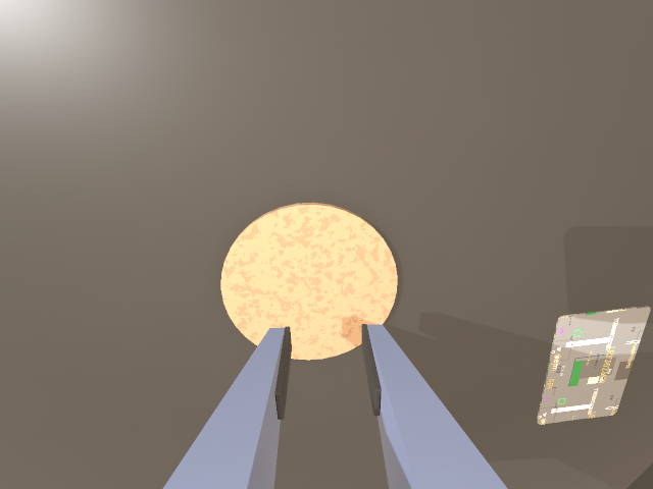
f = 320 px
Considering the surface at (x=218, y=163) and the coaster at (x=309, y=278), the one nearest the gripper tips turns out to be the coaster.
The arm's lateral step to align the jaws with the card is 16.3 cm right.
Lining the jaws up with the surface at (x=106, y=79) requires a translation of 8.5 cm left and 9.7 cm up.
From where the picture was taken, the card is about 19.6 cm away.
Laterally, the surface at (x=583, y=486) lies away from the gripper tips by 19.6 cm right.
